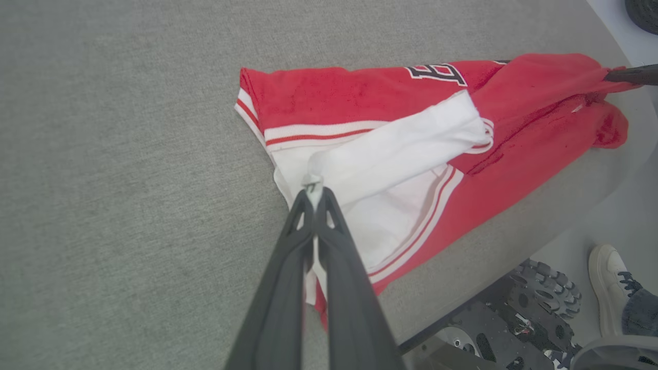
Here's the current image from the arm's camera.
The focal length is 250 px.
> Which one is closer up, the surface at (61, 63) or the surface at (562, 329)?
the surface at (61, 63)
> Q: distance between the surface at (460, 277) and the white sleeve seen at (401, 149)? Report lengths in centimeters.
14.9cm
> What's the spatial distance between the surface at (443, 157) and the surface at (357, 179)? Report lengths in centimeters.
6.6cm
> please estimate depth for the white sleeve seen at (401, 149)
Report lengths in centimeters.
16.5cm
